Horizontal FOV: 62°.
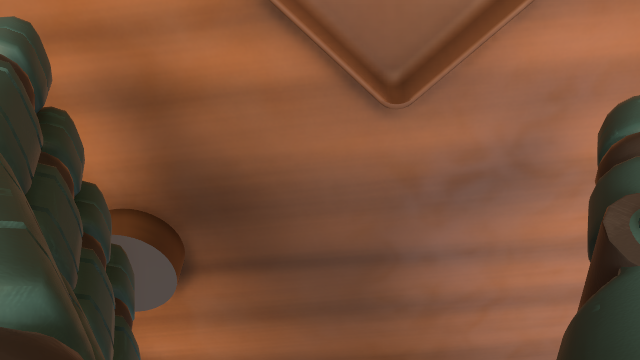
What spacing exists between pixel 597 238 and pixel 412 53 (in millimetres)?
145

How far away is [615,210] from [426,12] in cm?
14.1

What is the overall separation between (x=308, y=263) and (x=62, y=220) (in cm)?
20.6

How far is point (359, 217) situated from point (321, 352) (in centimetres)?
12.3

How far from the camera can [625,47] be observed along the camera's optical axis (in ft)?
0.80

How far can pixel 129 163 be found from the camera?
279 mm

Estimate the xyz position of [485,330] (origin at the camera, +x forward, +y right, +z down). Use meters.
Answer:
(0.358, 0.111, 0.101)

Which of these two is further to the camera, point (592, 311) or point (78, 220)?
point (78, 220)

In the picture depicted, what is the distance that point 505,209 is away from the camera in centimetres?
29.8

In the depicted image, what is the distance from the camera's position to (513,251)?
31.7cm

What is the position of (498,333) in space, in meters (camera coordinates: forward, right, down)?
(0.360, 0.121, 0.104)

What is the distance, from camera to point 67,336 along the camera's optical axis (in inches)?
2.43

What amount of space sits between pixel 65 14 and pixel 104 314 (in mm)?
151

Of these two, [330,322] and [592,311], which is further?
[330,322]

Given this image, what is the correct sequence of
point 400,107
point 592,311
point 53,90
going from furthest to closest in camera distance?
1. point 53,90
2. point 400,107
3. point 592,311

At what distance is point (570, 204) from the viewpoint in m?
0.30

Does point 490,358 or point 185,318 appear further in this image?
point 490,358

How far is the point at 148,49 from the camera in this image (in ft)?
0.80

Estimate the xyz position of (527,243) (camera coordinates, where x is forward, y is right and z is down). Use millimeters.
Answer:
(313, 122, 37)

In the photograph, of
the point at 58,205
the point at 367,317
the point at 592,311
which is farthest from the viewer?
the point at 367,317

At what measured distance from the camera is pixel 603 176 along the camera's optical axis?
0.14 metres

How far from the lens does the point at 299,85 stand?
254 mm
